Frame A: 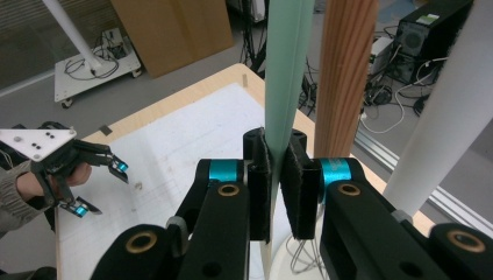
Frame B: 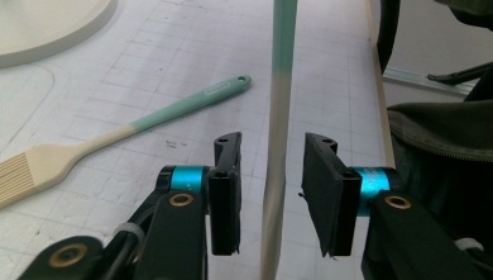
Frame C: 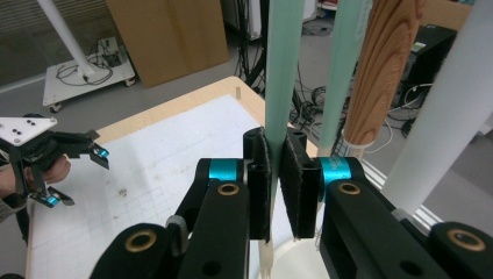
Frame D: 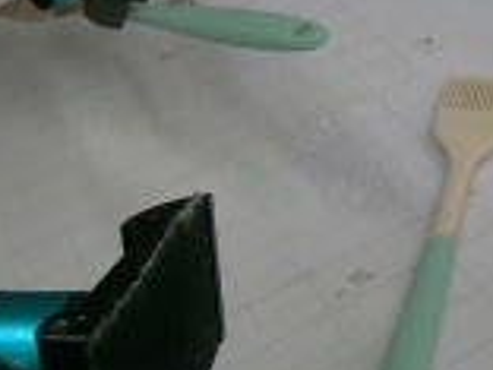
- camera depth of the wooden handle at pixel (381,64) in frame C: 11 centimetres.
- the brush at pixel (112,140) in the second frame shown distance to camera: 20 centimetres.
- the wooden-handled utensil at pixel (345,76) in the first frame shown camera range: 9 centimetres.
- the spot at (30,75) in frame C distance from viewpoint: 220 centimetres.
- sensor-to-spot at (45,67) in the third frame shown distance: 223 centimetres.
